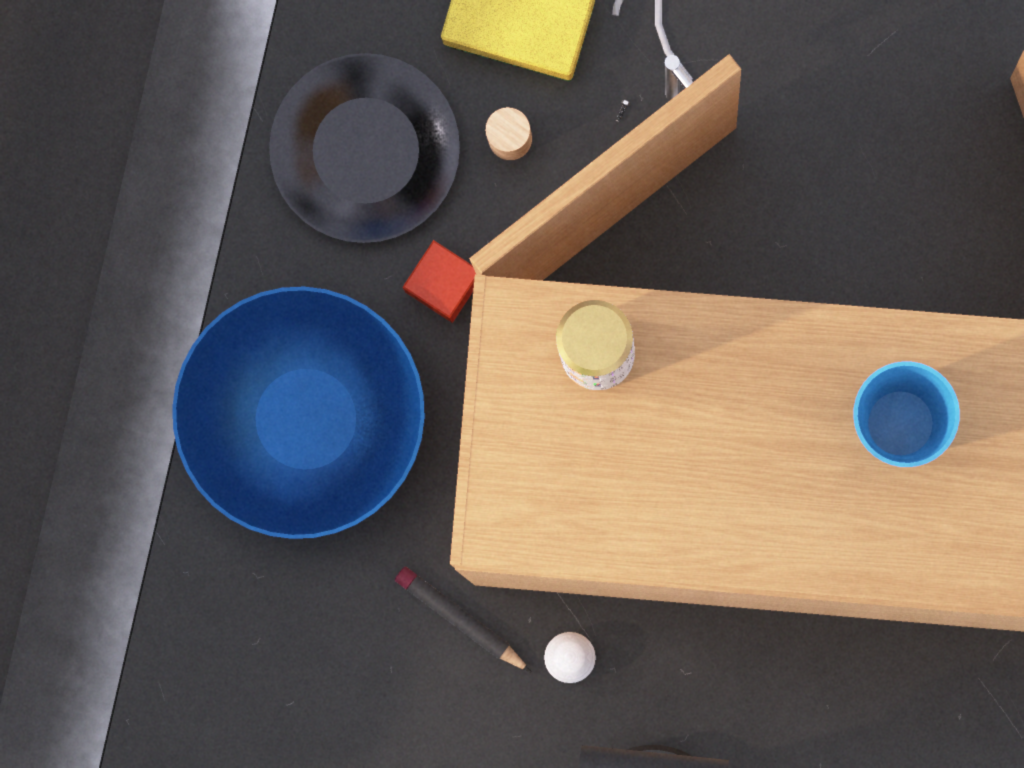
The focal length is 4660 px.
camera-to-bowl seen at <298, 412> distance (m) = 3.67
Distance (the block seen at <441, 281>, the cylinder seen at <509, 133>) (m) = 0.13
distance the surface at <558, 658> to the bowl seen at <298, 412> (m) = 0.29
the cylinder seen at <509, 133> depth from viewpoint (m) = 3.63
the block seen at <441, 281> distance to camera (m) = 3.64
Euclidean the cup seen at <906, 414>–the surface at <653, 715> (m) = 0.43
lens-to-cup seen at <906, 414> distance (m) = 3.33
